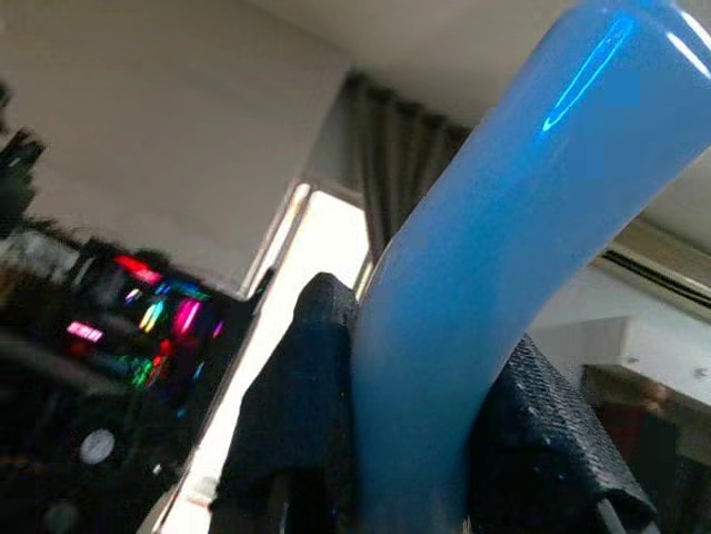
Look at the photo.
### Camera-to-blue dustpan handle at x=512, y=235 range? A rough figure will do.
It's about 6 centimetres away.

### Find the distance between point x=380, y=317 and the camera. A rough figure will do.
Roughly 6 centimetres.

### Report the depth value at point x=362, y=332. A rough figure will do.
Around 7 centimetres.

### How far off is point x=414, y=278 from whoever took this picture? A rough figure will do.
The camera is 6 centimetres from point x=414, y=278.

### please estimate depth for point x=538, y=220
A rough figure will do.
Looks like 6 centimetres.

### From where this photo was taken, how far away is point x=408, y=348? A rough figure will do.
Depth: 6 centimetres.

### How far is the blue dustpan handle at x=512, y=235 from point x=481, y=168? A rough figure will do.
It comes to 1 centimetre.

